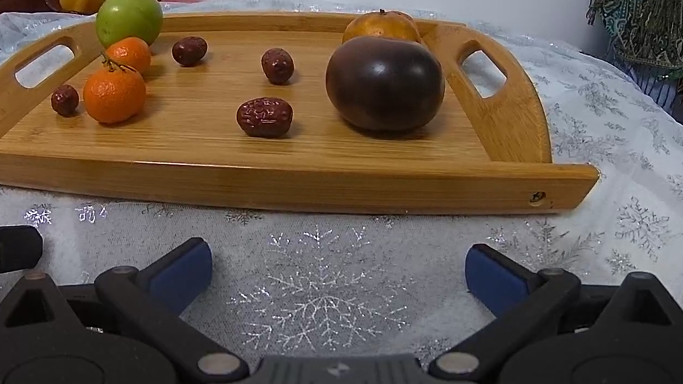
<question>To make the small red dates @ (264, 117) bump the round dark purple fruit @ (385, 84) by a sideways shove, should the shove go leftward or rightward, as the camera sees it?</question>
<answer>Rightward</answer>
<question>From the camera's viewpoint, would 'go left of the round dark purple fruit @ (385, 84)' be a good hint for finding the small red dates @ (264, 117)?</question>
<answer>Yes</answer>
